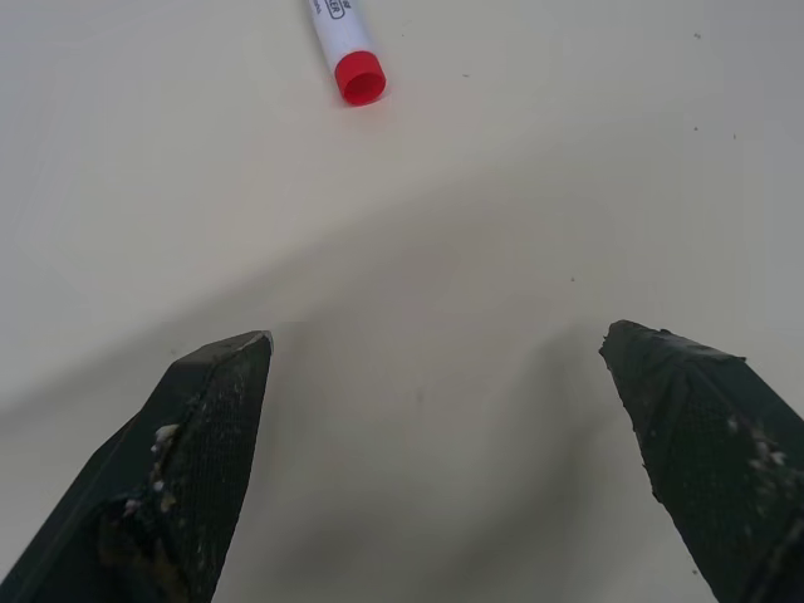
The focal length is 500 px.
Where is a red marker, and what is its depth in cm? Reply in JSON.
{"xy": [353, 62], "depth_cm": 13.3}
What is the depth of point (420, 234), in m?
0.13
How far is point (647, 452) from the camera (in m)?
0.09
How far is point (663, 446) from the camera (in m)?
0.08
